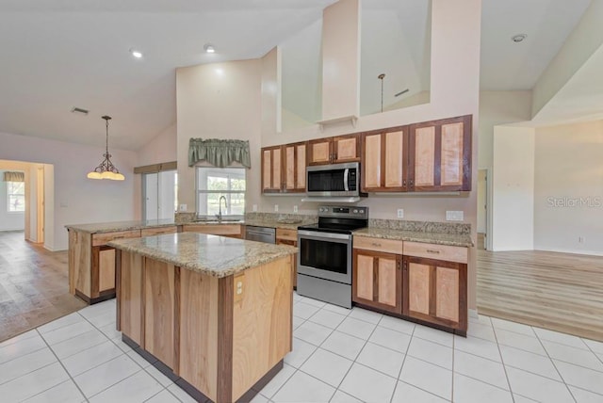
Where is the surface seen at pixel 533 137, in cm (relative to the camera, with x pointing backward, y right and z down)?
(-592, 556, -154)

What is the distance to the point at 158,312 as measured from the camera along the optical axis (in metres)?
1.82

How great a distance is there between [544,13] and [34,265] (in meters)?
9.05

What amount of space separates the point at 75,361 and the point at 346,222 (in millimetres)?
3010

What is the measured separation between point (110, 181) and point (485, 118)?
9.64 meters

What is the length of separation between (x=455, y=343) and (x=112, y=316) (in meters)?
3.48

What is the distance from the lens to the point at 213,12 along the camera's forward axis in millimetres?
3117

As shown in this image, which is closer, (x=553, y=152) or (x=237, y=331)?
(x=237, y=331)

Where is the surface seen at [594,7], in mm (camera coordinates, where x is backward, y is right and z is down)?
(-2996, 3552, -2355)

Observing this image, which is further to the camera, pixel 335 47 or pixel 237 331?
pixel 335 47

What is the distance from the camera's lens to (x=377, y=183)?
3049mm

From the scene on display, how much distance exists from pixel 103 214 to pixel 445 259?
786 cm

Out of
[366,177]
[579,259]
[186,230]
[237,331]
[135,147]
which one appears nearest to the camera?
[237,331]

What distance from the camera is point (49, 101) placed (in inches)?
172

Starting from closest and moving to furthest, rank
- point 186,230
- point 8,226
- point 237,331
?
point 237,331, point 186,230, point 8,226

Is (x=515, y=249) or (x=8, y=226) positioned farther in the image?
(x=8, y=226)

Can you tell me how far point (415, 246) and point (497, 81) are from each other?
5.01m

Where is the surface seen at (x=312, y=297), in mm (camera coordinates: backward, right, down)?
(-3205, 140, 1238)

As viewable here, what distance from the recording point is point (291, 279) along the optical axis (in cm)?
197

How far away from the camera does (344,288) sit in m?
2.94

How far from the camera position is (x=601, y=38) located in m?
2.84

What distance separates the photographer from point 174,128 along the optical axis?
612 centimetres

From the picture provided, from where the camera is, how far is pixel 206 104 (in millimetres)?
4383
